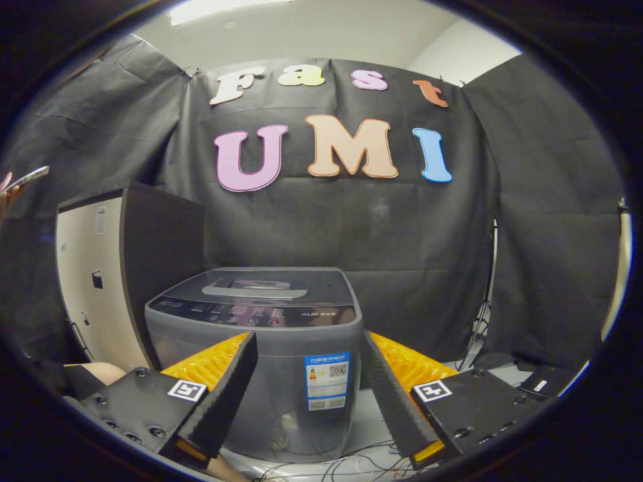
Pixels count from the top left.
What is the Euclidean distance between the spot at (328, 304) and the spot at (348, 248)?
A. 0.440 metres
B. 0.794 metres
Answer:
A
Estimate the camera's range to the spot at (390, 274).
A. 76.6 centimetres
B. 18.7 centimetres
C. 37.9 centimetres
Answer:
A
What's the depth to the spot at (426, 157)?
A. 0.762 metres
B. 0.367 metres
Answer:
A
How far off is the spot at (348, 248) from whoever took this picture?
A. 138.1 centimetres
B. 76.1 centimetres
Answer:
B
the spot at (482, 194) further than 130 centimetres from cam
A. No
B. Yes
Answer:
A
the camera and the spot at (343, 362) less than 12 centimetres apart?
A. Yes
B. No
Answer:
B
